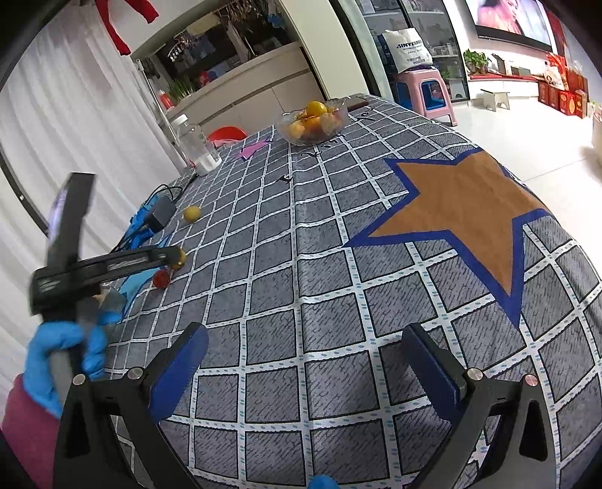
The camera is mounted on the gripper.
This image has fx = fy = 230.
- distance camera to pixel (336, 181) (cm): 23.6
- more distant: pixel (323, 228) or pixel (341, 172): pixel (341, 172)
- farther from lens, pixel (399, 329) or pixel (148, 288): pixel (148, 288)
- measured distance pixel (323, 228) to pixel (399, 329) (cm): 10.8
